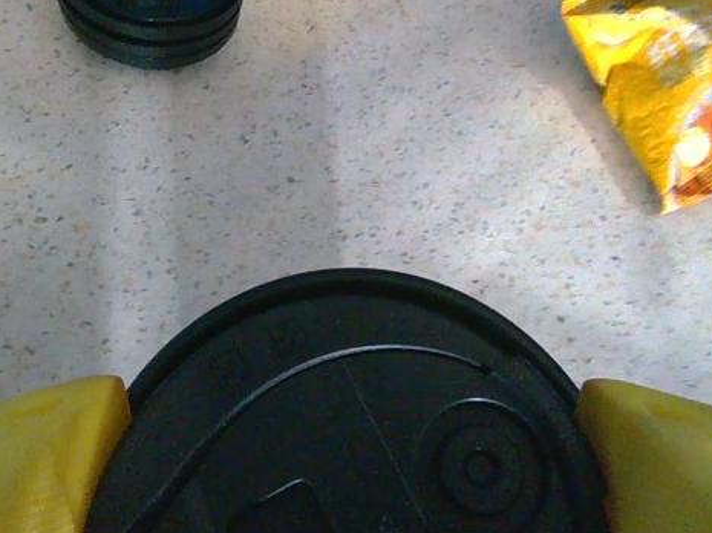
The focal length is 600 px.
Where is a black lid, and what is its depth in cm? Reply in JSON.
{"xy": [346, 414], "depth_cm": 8.4}
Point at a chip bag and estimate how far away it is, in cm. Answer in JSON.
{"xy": [683, 66], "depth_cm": 31.5}
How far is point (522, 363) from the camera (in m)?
0.091
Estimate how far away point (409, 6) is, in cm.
36.4
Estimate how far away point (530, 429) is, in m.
0.084
